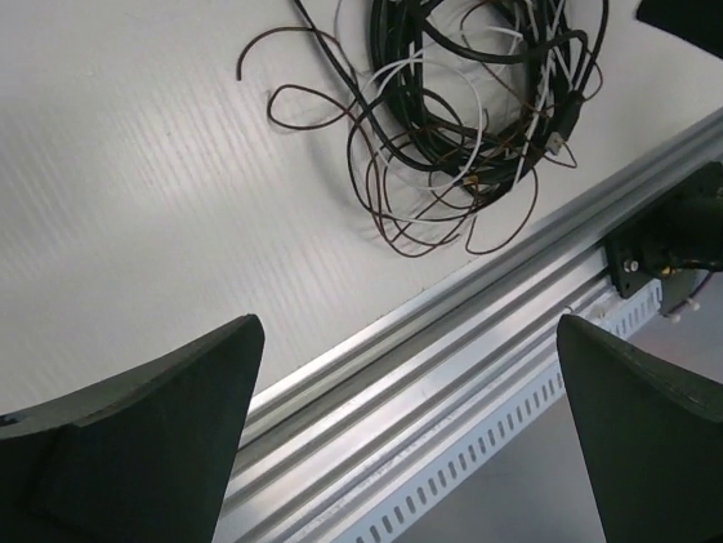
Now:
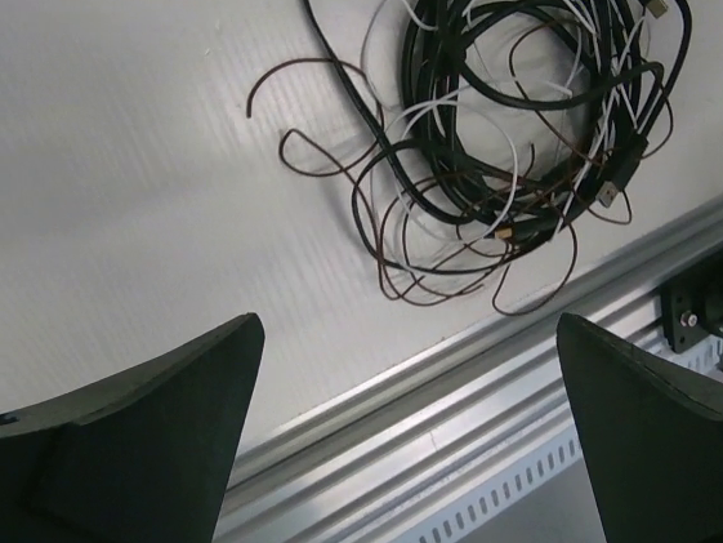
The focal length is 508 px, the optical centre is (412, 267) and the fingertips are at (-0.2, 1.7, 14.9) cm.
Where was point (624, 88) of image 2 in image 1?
[559, 51]
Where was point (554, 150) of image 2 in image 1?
[504, 113]
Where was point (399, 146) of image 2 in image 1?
[375, 103]
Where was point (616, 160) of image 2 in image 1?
[558, 114]
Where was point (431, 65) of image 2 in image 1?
[397, 30]
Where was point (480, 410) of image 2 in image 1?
[464, 357]
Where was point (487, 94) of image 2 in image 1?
[450, 48]
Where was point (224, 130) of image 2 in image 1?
[217, 92]
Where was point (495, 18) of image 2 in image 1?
out of view
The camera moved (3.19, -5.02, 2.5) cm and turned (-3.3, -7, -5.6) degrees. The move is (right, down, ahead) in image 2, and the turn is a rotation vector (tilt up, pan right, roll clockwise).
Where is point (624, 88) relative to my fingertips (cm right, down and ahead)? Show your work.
In image 1: (559, 51)
Lens distortion: small
Without the rotation = (559, 51) rotated by (3.3, 7, 5.6) degrees = (658, 24)
Shift in y = 24 - 88 = -64 px
Pixels from centre = 24 - 267 = -243 px
Depth = (focal length × move down - pixels from centre × move ahead) / shift = (508 × (-5.02) - (-243) × 2.5) / (-64) = (-2550.16 - (-607.5)) / (-64) = -1942.66 / (-64) = 30.4 cm
Right of the camera ≈ 12.8 cm
Down from the camera ≈ -10.8 cm
Offset = (right, down, depth) - fingertips = (12.8, -10.8, 30.4) - (-0.2, 1.7, 14.9) = (13.0, -12.5, 15.5) cm
Would the fingertips close on that exact spot? no
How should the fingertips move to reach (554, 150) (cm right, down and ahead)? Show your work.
In image 1: (504, 113)
Lens distortion: small
Without the rotation = (504, 113) rotated by (3.3, 7, 5.6) degrees = (589, 88)
Shift in y = 88 - 150 = -62 px
Pixels from centre = 88 - 267 = -179 px
Depth = (focal length × move down - pixels from centre × move ahead) / shift = (508 × (-5.02) - (-179) × 2.5) / (-62) = (-2550.16 - (-447.5)) / (-62) = -2102.66 / (-62) = 33.9 cm
Right of the camera = (x - centre x) × depth / focal length = (554 - 412) × 33.9 / 508 = 9.5 cm
Down from the camera = (y - centre y) × depth / focal length = (150 - 267) × 33.9 / 508 = -7.8 cm
Offset = (right, down, depth) - fingertips = (9.5, -7.8, 33.9) - (-0.2, 1.7, 14.9) = (9.7, -9.5, 19.0) cm
Would the fingertips close on that exact spot? no
